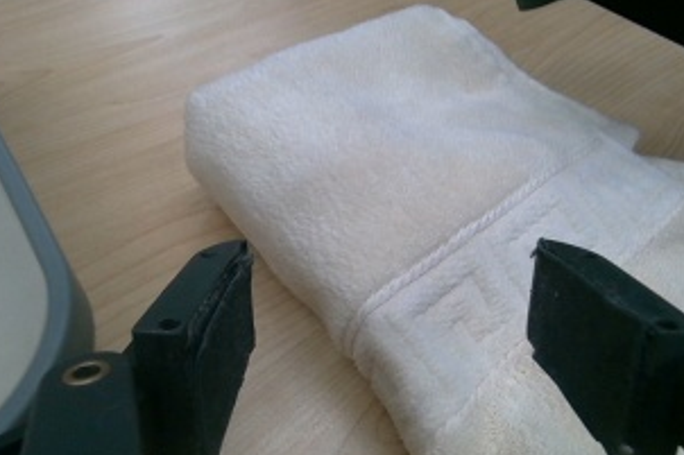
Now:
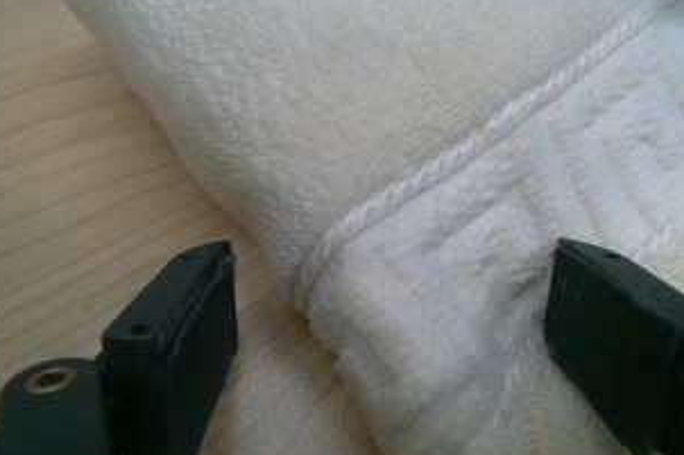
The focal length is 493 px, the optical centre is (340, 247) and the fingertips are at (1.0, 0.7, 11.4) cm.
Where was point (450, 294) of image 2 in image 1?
[431, 341]
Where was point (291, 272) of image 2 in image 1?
[341, 332]
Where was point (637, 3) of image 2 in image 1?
[544, 165]
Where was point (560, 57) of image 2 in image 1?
[490, 202]
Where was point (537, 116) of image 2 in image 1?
[479, 236]
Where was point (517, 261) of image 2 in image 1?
[475, 318]
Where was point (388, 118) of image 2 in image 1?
[389, 243]
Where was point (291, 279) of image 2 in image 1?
[341, 336]
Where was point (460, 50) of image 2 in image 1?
[430, 202]
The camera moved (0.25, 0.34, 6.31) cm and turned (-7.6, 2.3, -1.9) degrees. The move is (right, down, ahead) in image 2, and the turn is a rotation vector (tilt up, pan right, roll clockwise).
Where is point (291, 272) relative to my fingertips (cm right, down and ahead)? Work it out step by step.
Match in image 1: (341, 332)
Lens distortion: small
With the camera's turn undone = (341, 332) rotated by (7.6, -2.3, 1.9) degrees = (320, 265)
Shift in x = 320 − 291 = 29 px
Pixels from centre = 320 − 340 = -20 px
Depth = (focal length × move right − pixels from centre × move ahead) ÷ shift = (493 × 0.25 − (-20) × 6.31) ÷ 29 = (123.25 − (-126.2)) ÷ 29 = 249.45 ÷ 29 = 8.6 cm
Right of the camera = (x − centre x) × depth ÷ focal length = (291 − 340) × 8.6 ÷ 493 = -0.9 cm
Down from the camera = (y − centre y) × depth ÷ focal length = (272 − 247) × 8.6 ÷ 493 = 0.4 cm
From the fingertips = (right, down, depth) − fingertips = (-0.9, 0.4, 8.6) − (1.0, 0.7, 11.4) = (-1.9, -0.3, -2.8) cm
If I closed now, would that point be between the fingertips? maybe
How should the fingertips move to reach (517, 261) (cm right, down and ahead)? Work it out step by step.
Match in image 1: (475, 318)
Lens distortion: small
With the camera's turn undone = (475, 318) rotated by (7.6, -2.3, 1.9) degrees = (451, 256)
Shift in x = 451 − 517 = -66 px
Pixels from centre = 451 − 340 = 111 px
Depth = (focal length × move right − pixels from centre × move ahead) ÷ shift = (493 × 0.25 − 111 × 6.31) ÷ (-66) = (123.25 − 700.41) ÷ (-66) = -577.16 ÷ (-66) = 8.7 cm
Right of the camera = (x − centre x) × depth ÷ focal length = (517 − 340) × 8.7 ÷ 493 = 3.1 cm
Down from the camera = (y − centre y) × depth ÷ focal length = (261 − 247) × 8.7 ÷ 493 = 0.2 cm
From the fingertips = (right, down, depth) − fingertips = (3.1, 0.2, 8.7) − (1.0, 0.7, 11.4) = (2.1, -0.5, -2.7) cm
If I closed now, would that point be between the fingertips? maybe
